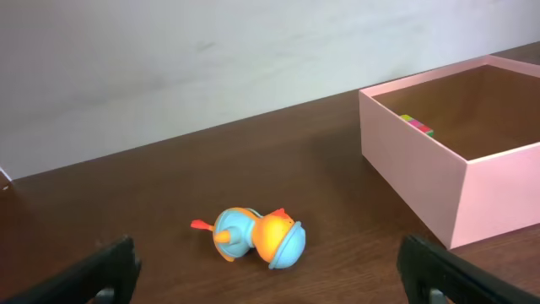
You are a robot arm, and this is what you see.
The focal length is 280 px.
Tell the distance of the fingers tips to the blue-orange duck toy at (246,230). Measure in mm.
188mm
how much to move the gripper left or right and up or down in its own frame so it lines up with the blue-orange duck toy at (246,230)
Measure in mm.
left by 24mm, down by 120mm
